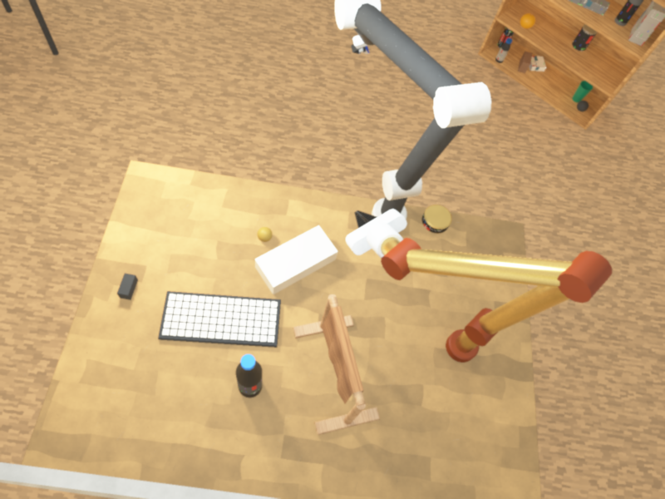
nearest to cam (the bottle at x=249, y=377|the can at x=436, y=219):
the bottle
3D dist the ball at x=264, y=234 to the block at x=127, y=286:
0.38 metres
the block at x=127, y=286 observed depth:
1.37 metres
